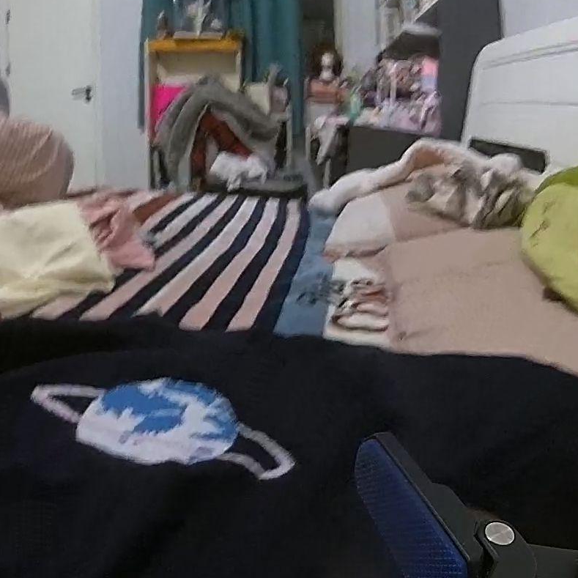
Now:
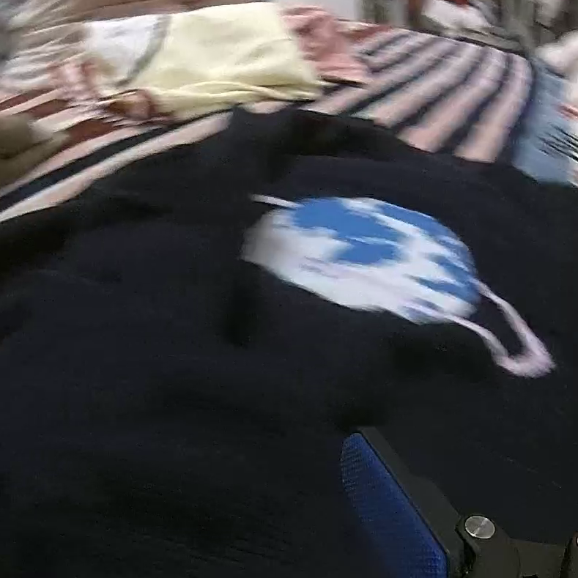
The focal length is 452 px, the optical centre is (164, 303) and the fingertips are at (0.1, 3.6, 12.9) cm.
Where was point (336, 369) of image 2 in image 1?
[145, 501]
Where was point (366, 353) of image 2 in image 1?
[161, 491]
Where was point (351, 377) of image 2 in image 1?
[155, 504]
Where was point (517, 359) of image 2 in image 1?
[270, 471]
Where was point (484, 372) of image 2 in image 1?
[244, 486]
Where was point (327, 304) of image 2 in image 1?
[133, 463]
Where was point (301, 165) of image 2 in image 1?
[104, 361]
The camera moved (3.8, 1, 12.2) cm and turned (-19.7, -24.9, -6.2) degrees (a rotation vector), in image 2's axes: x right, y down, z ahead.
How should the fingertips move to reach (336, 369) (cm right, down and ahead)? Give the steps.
Same point in image 1: (145, 501)
Lens distortion: too large to triangulate
Estimated depth ≈ 16.8 cm
Right of the camera ≈ 6.8 cm
Down from the camera ≈ 2.6 cm
Offset = (right, down, depth) - fingertips = (6.8, 2.6, 16.8) - (0.1, 3.6, 12.9) = (6.7, -1.0, 3.9) cm
Would the fingertips close on that exact spot? no
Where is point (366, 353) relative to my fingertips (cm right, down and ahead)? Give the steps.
Same point in image 1: (161, 491)
Lens distortion: too large to triangulate
Estimated depth ≈ 16.9 cm
Right of the camera ≈ 8.2 cm
Down from the camera ≈ 2.0 cm
Offset = (right, down, depth) - fingertips = (8.2, 2.0, 16.9) - (0.1, 3.6, 12.9) = (8.1, -1.6, 4.0) cm
Would the fingertips close on that exact spot? no
